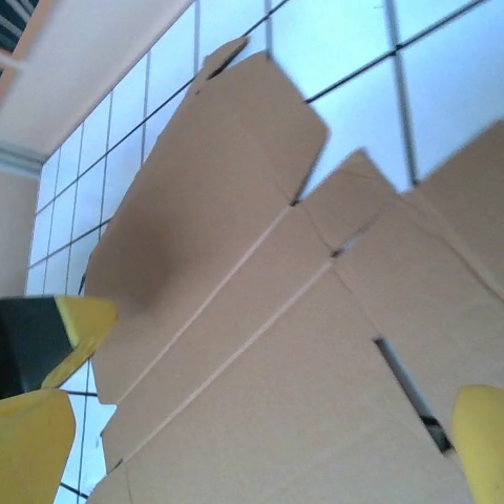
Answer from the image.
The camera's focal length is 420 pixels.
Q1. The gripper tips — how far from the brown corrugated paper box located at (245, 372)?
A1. 194 millimetres

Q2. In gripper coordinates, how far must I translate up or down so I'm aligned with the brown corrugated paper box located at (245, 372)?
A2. down by 123 millimetres

